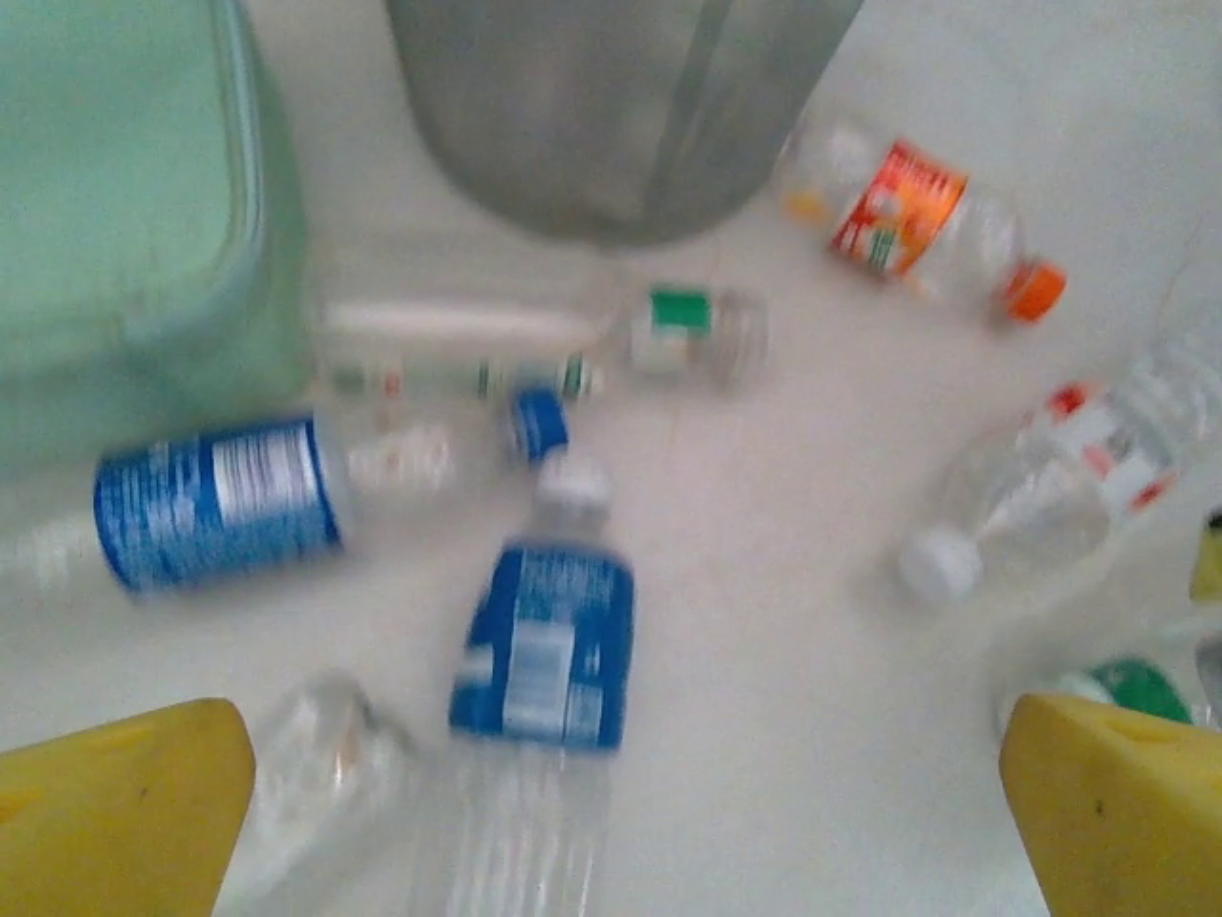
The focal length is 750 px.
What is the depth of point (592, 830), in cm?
29.4
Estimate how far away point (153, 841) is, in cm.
7.7
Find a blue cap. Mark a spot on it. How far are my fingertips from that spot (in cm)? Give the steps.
Where the fingertips would meet: pixel (624, 737), depth ≈ 9.4 cm
Blue cap: pixel (537, 411), depth ≈ 30.6 cm
Ahead = object depth - fingertip depth = 30.6 - 9.4 = 21.2 cm
Right of the fingertips ≈ -3.2 cm
Down from the fingertips ≈ -5.3 cm
Straight-line distance = sqrt(ahead^2 + right^2 + down^2) = sqrt(21.2^2 + (-3.2)^2 + (-5.3)^2) = 22.1 cm
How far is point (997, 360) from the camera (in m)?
0.400
